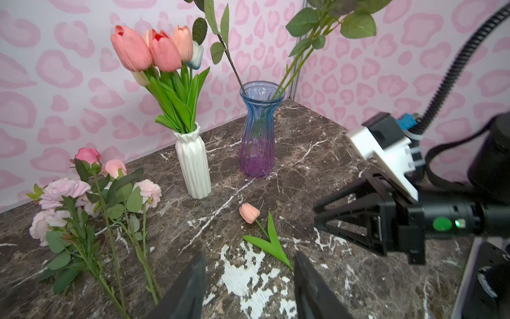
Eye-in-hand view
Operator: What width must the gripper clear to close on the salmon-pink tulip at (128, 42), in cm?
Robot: 3.4 cm
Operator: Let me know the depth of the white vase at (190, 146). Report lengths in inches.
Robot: 13.8 in
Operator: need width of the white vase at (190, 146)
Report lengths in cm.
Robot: 5.6 cm
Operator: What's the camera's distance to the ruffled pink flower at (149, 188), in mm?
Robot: 424 mm
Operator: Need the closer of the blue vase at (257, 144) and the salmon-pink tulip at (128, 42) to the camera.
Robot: The salmon-pink tulip
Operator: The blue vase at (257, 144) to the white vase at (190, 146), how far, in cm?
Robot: 16.6 cm
